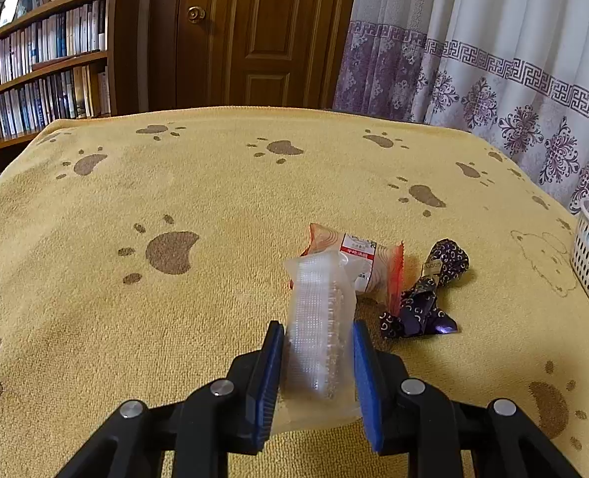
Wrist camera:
The nearer to the camera, of point (339, 125) and point (508, 236), is point (508, 236).
Point (442, 263) is at a depth of 19 cm.
Of point (454, 251) and point (79, 413), the one sitting further away is point (454, 251).
The estimated depth of point (383, 392) from the camera is 7 cm.
Point (307, 61) lies at roughly 112 cm from the camera.
As the crow flies, point (442, 263) to point (339, 125) is 30 cm.
